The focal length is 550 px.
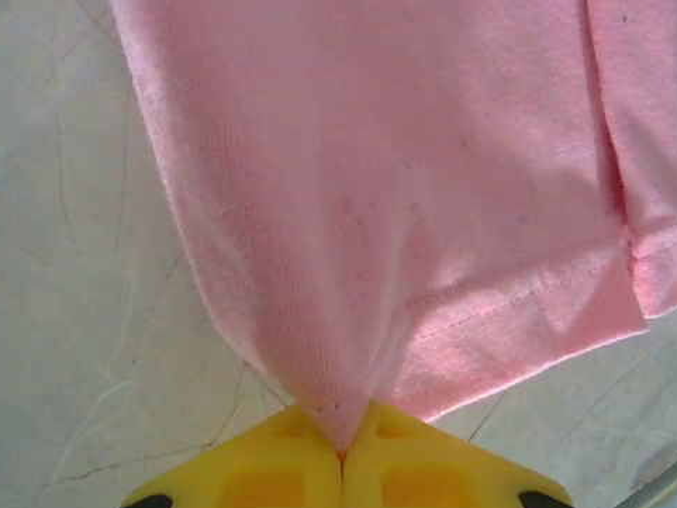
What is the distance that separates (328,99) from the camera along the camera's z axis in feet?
0.302

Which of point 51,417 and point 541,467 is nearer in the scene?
point 51,417

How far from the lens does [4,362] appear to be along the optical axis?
3.03 inches

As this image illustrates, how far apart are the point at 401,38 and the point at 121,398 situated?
0.252ft

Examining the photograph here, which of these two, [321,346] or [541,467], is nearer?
[321,346]

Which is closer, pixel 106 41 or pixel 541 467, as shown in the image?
pixel 106 41

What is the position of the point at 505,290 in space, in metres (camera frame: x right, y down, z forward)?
(0.033, 0.007, 0.109)

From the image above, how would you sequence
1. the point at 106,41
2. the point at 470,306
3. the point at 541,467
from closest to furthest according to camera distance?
1. the point at 106,41
2. the point at 470,306
3. the point at 541,467

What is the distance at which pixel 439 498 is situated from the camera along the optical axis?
74 millimetres

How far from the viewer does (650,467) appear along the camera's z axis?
0.154 metres

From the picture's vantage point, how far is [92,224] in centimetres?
8.1

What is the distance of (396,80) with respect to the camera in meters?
0.099

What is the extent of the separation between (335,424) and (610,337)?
2.92 inches

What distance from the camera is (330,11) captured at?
92 mm

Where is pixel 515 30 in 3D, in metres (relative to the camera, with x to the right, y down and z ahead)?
(0.036, -0.045, 0.109)

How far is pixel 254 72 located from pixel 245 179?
17 mm

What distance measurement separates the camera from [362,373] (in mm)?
90

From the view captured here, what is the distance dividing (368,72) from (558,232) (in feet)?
0.177

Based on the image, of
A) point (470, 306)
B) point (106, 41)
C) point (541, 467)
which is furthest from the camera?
point (541, 467)

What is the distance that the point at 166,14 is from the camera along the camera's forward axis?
0.076 meters

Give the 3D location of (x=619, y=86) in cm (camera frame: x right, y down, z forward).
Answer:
(6.3, -3.8, 12.2)

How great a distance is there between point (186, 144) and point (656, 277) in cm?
11.3

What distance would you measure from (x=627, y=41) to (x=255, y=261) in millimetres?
100
